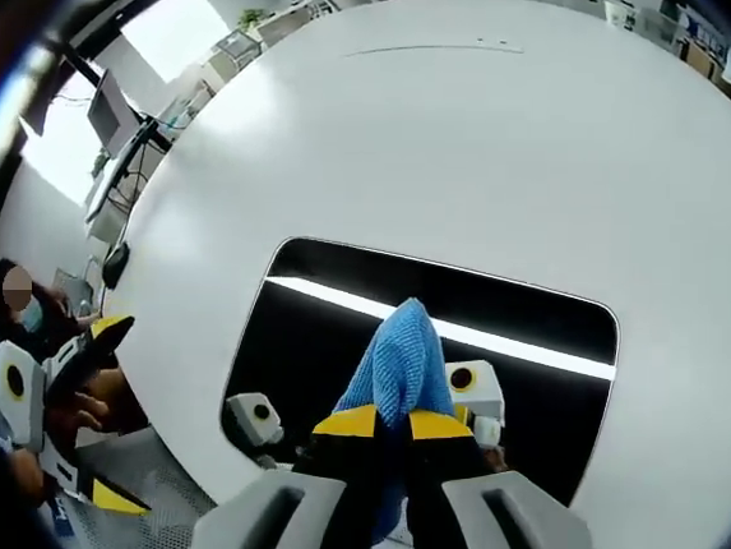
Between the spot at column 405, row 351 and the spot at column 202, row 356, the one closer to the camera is the spot at column 405, row 351.
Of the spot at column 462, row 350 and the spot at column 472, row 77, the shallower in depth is the spot at column 462, row 350.
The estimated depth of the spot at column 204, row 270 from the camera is 8.8 in.
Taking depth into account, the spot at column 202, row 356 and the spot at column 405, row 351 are 7.2 in apart.
